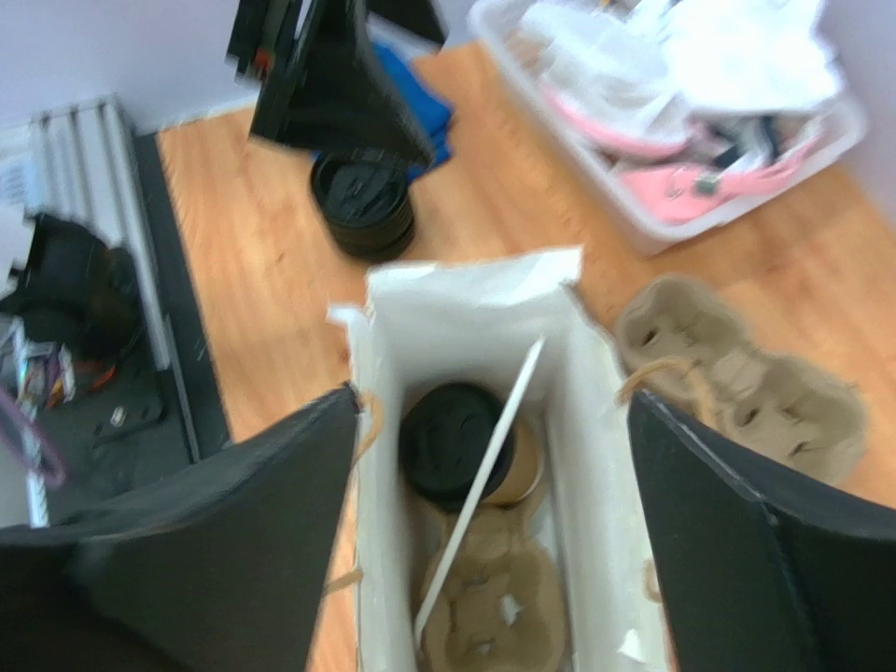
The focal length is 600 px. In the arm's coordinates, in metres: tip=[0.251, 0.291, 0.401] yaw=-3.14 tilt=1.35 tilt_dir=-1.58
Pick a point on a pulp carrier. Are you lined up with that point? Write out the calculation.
Pulp carrier: pixel (497, 617)
Where the gripper would land if lowered straight down: (473, 561)
Error right in the image ≈ 0.020 m
Error up in the image ≈ -0.038 m
Image right, in the arm's axes = (cos(yaw), sin(yaw)) = (cos(-3.14), sin(-3.14)) = (-1.000, -0.002)
Image up, in the arm's axes = (-sin(yaw), cos(yaw)) = (0.002, -1.000)
Move = error right × image right + error up × image up = 0.020 × (-1.000, -0.002) + (-0.038) × (0.002, -1.000) = (-0.020, 0.038) m
New position = tip + move = (0.251, 0.291) + (-0.020, 0.038) = (0.231, 0.329) m
Distance to move = √((-0.020)² + 0.038²) = 0.043 m
Lined up (within 0.02 m)? 0.043 ≥ 0.02, so no
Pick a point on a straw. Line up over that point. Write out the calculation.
Straw: pixel (477, 491)
Where the gripper would land if lowered straight down: (473, 561)
Error right in the image ≈ 0.000 m
Error up in the image ≈ 0.028 m
Image right, in the arm's axes = (cos(yaw), sin(yaw)) = (cos(-3.14), sin(-3.14)) = (-1.000, -0.002)
Image up, in the arm's axes = (-sin(yaw), cos(yaw)) = (0.002, -1.000)
Move = error right × image right + error up × image up = 0.000 × (-1.000, -0.002) + 0.028 × (0.002, -1.000) = (0.000, -0.028) m
New position = tip + move = (0.251, 0.291) + (0.000, -0.028) = (0.251, 0.263) m
Distance to move = √(0.000² + (-0.028)²) = 0.028 m
Lined up before the move (within 0.02 m)? 0.028 ≥ 0.02, so no
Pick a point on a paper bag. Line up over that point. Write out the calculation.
Paper bag: pixel (468, 301)
Where the gripper would land if lowered straight down: (473, 561)
Error right in the image ≈ -0.008 m
Error up in the image ≈ 0.112 m
Image right, in the arm's axes = (cos(yaw), sin(yaw)) = (cos(-3.14), sin(-3.14)) = (-1.000, -0.002)
Image up, in the arm's axes = (-sin(yaw), cos(yaw)) = (0.002, -1.000)
Move = error right × image right + error up × image up = -0.008 × (-1.000, -0.002) + 0.112 × (0.002, -1.000) = (0.008, -0.112) m
New position = tip + move = (0.251, 0.291) + (0.008, -0.112) = (0.259, 0.179) m
Distance to move = √(0.008² + (-0.112)²) = 0.112 m
Lined up before the move (within 0.02 m)? 0.112 ≥ 0.02, so no
